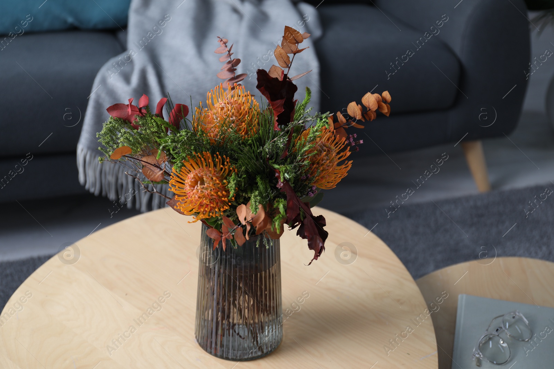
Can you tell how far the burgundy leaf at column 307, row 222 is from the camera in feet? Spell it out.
four feet
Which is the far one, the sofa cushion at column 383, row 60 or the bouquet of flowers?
the sofa cushion
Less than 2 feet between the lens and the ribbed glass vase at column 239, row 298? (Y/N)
N
